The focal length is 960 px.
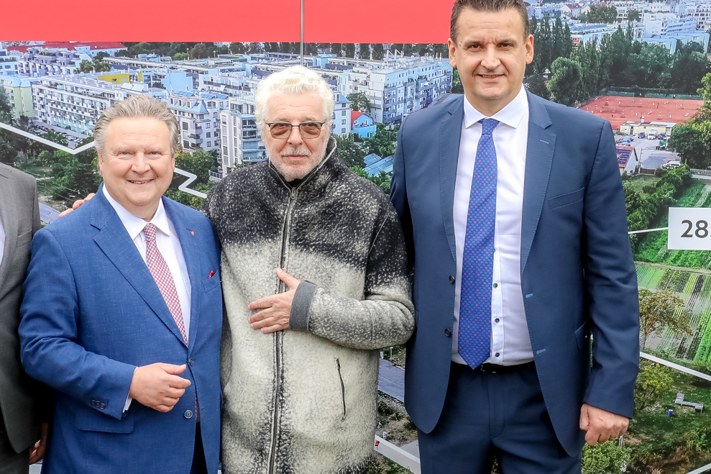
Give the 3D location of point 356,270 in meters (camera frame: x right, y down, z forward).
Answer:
(0.00, 0.09, 2.58)

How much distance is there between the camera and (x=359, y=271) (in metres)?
2.59

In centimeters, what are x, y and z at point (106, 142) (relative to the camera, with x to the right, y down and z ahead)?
(-63, -24, 240)

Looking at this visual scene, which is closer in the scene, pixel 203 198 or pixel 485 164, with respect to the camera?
pixel 485 164

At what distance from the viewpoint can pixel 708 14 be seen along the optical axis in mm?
3377

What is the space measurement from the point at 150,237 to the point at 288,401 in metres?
0.56

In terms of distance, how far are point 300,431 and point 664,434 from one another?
1578mm

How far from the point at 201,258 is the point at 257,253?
15cm

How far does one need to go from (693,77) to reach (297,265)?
1704 millimetres

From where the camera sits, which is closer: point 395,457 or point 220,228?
point 220,228

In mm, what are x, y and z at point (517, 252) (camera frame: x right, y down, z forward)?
(426, 40, 2586)

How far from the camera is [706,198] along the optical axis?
343 cm

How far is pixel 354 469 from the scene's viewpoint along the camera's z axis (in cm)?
262

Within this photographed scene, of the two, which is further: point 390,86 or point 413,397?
point 390,86

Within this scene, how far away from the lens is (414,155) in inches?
106

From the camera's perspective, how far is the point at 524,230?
2541 mm

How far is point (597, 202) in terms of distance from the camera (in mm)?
2585

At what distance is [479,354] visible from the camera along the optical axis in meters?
2.60

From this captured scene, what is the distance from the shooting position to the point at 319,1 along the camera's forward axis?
3.33 m

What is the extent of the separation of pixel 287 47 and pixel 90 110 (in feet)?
2.45

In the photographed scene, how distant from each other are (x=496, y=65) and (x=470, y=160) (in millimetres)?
268
